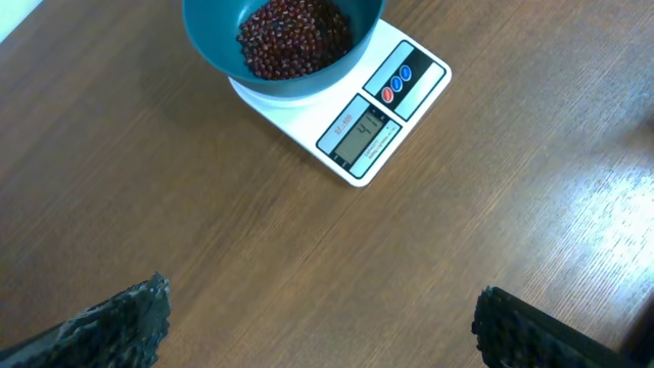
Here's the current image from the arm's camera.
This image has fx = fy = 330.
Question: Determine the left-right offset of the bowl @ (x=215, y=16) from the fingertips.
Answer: 104 millimeters to the left

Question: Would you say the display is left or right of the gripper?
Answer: Right

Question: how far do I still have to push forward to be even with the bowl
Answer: 270 millimeters

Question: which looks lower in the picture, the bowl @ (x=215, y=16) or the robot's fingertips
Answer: The robot's fingertips

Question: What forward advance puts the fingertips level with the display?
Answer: 243 millimeters

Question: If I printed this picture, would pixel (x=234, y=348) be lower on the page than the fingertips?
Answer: Yes

